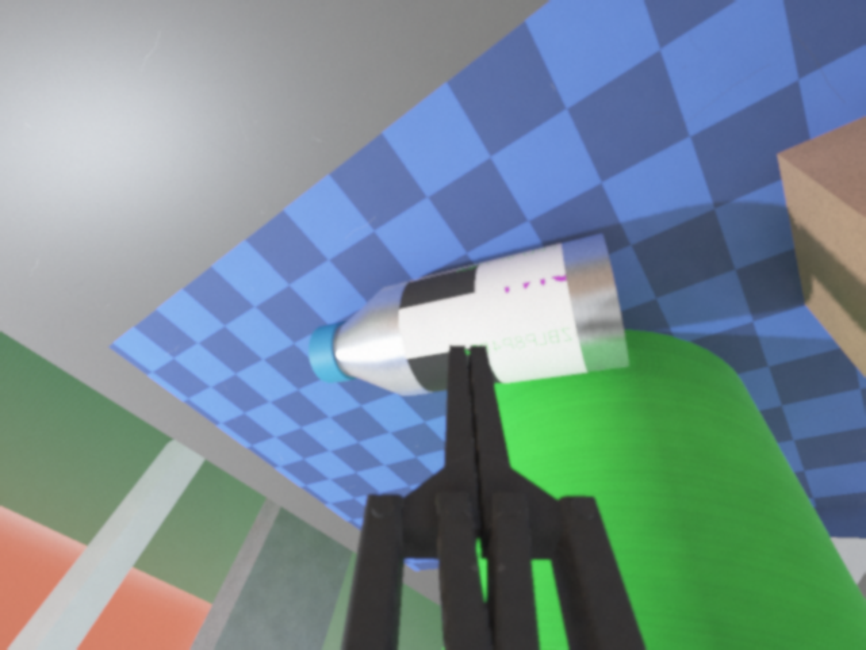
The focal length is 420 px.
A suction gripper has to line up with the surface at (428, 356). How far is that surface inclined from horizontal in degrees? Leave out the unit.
18

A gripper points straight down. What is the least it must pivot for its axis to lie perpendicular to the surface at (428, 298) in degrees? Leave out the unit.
71

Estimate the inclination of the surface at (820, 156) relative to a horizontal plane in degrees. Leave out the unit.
90

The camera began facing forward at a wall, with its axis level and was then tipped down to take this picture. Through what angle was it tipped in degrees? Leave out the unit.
49

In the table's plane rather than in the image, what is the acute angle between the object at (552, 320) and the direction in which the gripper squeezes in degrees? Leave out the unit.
22

